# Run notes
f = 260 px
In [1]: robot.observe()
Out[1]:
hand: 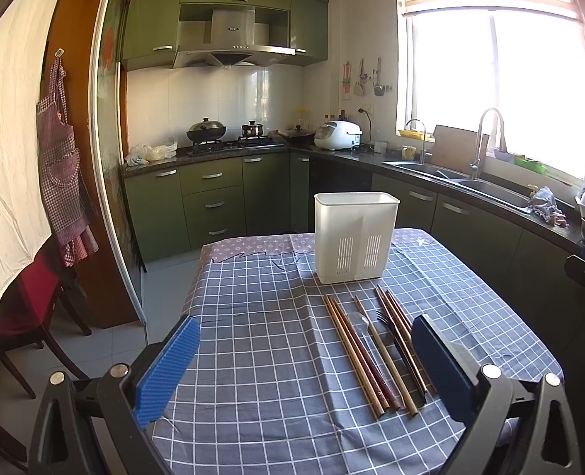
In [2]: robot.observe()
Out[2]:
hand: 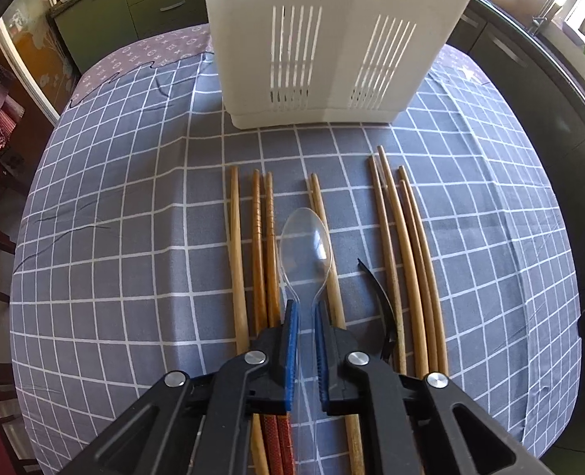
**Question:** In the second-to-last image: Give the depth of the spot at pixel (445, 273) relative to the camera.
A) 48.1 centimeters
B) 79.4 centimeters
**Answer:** A

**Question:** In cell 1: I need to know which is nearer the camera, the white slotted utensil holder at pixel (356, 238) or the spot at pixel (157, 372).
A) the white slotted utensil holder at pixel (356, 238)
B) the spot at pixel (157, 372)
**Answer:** B

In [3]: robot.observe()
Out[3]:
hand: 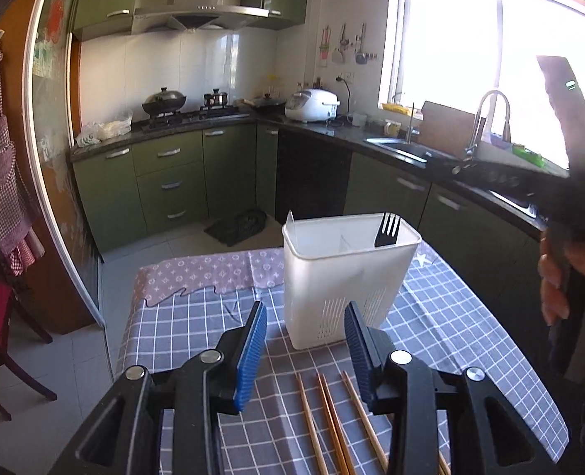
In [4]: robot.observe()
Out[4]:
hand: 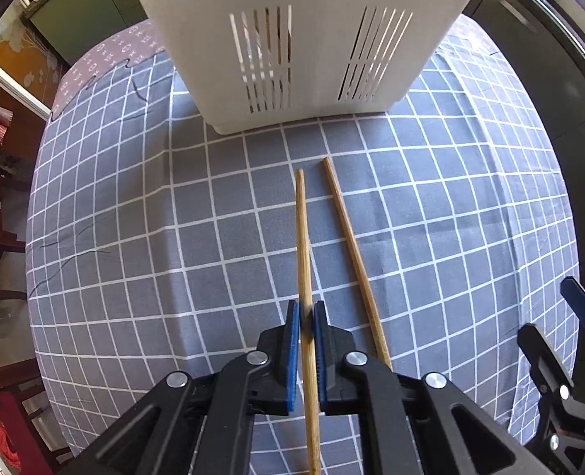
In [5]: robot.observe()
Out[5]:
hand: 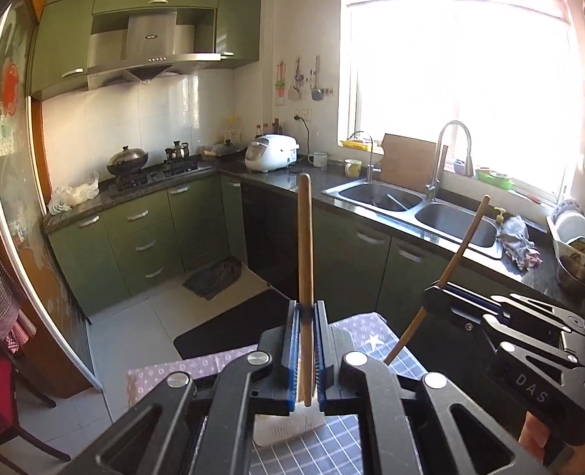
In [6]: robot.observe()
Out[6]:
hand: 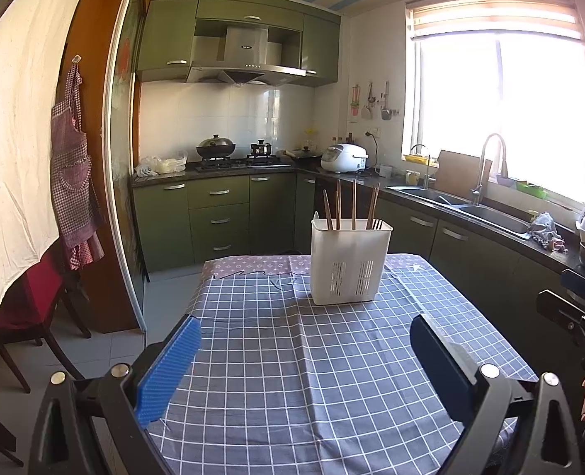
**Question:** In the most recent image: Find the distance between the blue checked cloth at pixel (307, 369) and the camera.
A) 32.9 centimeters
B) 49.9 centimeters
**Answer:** A

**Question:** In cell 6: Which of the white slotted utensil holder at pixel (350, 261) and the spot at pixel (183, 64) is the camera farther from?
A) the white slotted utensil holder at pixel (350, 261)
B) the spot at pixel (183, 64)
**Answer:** B

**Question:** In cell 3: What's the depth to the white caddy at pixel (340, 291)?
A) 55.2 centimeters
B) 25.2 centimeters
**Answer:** B

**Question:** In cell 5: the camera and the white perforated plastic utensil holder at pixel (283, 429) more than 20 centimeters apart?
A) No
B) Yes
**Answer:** B

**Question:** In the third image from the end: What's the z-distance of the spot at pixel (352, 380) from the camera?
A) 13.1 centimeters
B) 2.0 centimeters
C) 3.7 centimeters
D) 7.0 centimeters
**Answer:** D

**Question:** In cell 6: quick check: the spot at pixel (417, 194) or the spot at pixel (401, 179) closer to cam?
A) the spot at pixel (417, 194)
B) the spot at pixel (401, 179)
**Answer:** A

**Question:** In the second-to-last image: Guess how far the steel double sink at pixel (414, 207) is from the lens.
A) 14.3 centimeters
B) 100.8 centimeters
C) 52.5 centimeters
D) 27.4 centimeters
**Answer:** B

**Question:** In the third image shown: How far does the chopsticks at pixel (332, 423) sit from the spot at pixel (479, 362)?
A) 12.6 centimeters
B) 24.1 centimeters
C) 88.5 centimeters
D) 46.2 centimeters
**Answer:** B

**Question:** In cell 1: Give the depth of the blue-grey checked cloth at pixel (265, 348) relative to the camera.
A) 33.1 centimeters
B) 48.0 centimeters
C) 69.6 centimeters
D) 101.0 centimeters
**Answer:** A

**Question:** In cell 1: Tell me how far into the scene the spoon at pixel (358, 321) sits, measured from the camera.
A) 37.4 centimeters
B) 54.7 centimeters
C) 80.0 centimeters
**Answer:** A

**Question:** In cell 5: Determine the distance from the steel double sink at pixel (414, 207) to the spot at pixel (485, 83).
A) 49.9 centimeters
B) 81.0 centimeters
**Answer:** B

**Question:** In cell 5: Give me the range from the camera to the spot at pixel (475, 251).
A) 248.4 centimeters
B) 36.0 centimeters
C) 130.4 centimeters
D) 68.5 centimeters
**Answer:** D

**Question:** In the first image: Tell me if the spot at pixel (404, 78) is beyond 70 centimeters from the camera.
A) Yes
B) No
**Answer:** A

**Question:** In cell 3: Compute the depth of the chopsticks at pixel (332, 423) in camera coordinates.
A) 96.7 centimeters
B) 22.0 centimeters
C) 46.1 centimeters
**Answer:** B

